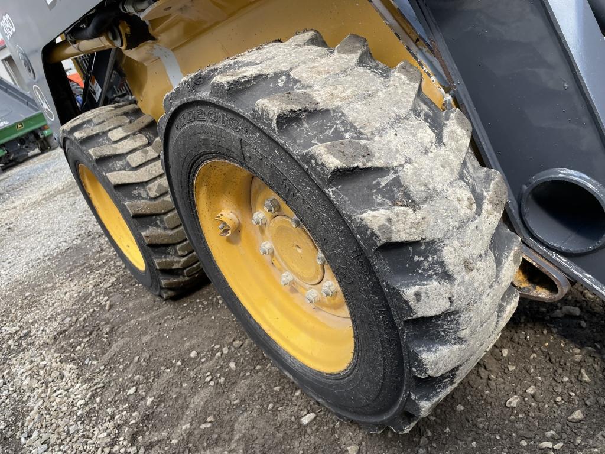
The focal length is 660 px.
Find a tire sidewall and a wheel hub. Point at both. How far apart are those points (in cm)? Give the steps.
Tire sidewall: at (325, 227), depth ~ 98.2 cm
Wheel hub: at (274, 266), depth ~ 139.7 cm
Offset across the image ~ 12.5 cm
Depth offset = 139.7 - 98.2 = 41.5 cm
Total distance = sqrt(offset across the image**2 + depth offset**2) = sqrt(12.5**2 + 41.5**2) = 43.3 cm
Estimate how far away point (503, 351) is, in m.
1.309
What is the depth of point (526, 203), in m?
1.080
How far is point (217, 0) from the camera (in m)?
1.214
